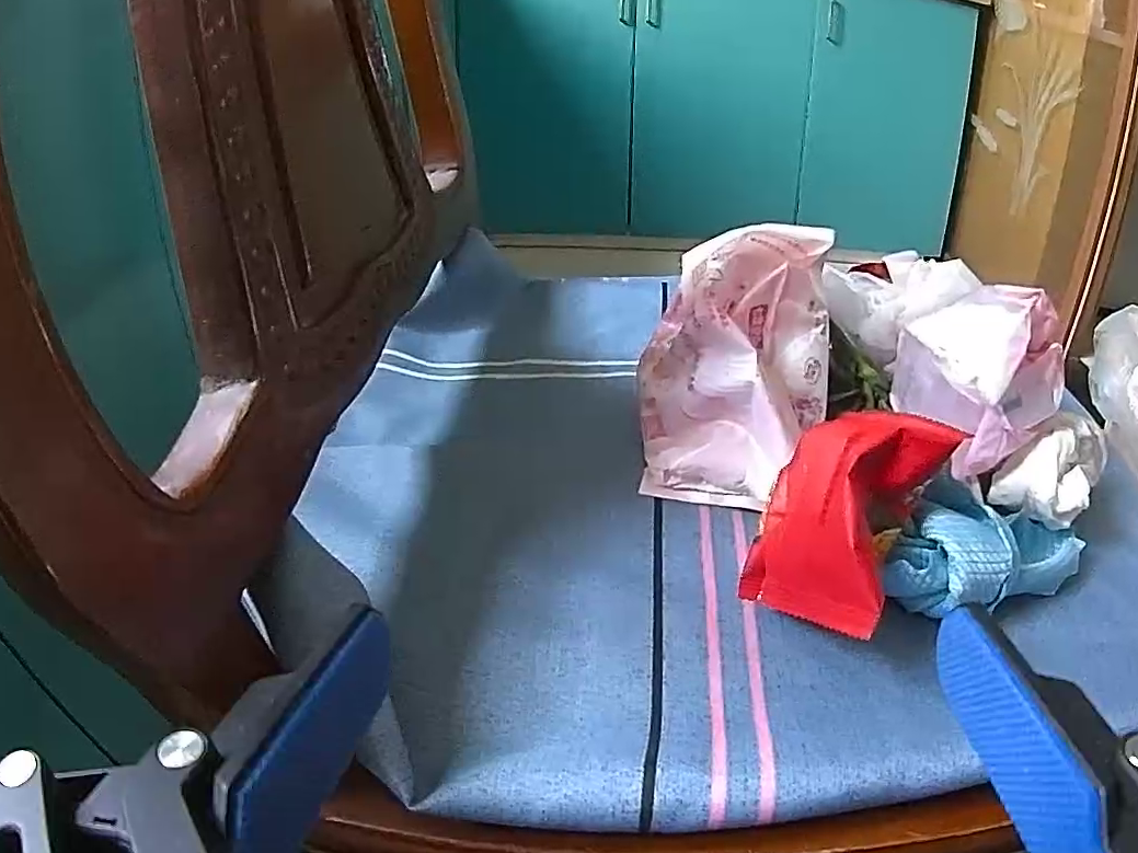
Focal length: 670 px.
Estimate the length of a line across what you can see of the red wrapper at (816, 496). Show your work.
True size: about 4.6 cm
Opposite edges: (777, 476), (889, 533)
Size in the image = sqrt((889 - 777)^2 + (533 - 476)^2) = 126 px
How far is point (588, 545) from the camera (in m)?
0.274
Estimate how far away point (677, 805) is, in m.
0.169
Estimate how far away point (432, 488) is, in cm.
29.8
